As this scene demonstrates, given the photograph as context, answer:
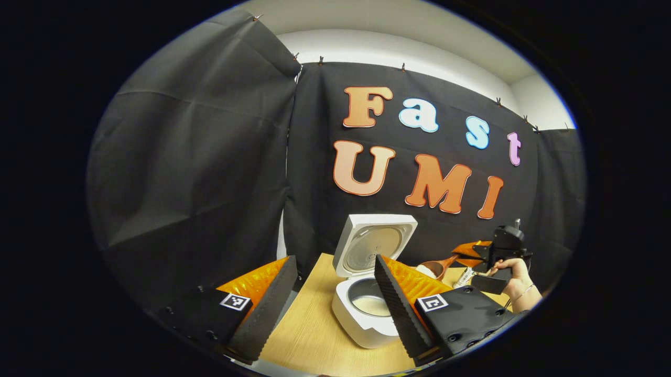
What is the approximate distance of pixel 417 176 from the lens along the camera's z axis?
2.666 ft

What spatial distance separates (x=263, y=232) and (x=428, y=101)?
4.112ft

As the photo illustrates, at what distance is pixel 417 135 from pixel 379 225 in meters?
0.675

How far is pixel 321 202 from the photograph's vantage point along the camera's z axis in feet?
3.308

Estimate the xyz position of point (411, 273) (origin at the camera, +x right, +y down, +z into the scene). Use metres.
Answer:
(0.057, 0.072, 0.103)

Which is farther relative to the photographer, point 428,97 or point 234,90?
point 428,97

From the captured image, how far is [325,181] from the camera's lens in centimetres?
96.7

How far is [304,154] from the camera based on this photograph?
37.12 inches

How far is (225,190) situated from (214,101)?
0.375 meters

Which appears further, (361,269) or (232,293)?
(361,269)

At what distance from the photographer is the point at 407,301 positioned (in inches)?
2.73

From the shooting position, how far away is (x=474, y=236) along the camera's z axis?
0.750 metres

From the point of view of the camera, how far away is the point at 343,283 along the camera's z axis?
17.09 inches

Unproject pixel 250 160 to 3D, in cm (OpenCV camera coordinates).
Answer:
(-36.5, -14.4, 65.0)

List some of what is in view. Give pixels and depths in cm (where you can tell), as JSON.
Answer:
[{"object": "wooden table", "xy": [309, 324]}, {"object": "white rice cooker", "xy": [367, 314], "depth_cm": 30.7}, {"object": "wooden spoon", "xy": [437, 268], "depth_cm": 31.7}]

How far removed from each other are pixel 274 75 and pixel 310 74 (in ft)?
1.088

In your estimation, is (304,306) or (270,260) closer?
(304,306)

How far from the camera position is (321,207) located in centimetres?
101.7
